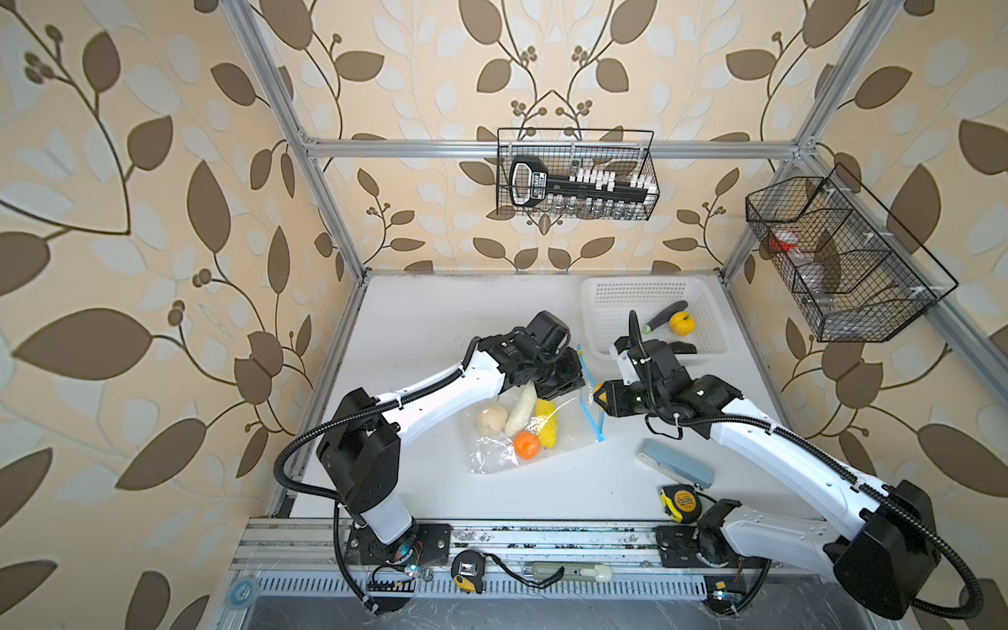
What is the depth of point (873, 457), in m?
0.759
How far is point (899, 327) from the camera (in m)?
0.664
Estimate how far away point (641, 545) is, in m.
0.765
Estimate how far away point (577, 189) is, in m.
0.852
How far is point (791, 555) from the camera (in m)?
0.532
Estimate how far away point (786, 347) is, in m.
1.007
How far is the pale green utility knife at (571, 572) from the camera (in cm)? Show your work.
Actual span ≈ 15.4 cm
Edge pixels: (530, 572), (612, 572)
Span in pixels = 612 - 530 = 82 px
Focal length ≈ 390 px
Depth = focal length * actual span / span in pixels = 390 * 15.4 / 82 = 73.2 cm
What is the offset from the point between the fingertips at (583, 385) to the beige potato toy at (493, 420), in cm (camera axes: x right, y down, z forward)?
-18.9, 9.2, 7.3
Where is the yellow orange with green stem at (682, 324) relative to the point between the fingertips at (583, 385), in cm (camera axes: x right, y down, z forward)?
30.3, -12.0, 23.0
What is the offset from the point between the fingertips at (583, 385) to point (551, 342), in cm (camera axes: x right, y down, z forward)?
-7.8, -10.2, -15.4
